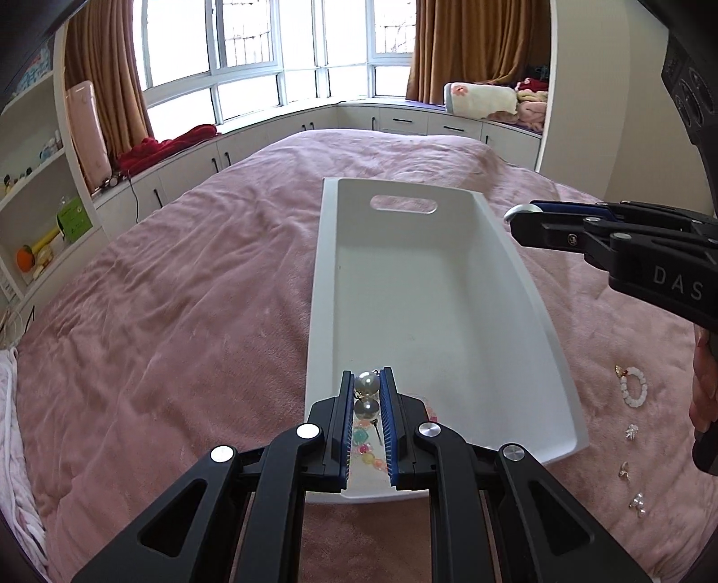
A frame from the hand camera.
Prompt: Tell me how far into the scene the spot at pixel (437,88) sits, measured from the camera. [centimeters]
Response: 147.6

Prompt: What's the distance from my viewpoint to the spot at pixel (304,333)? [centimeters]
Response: 26.9

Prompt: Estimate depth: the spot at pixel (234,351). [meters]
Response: 0.266

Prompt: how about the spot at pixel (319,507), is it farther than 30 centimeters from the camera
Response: No

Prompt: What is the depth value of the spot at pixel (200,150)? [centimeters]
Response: 101.0

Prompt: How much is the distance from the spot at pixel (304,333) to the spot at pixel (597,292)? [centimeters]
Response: 45.5

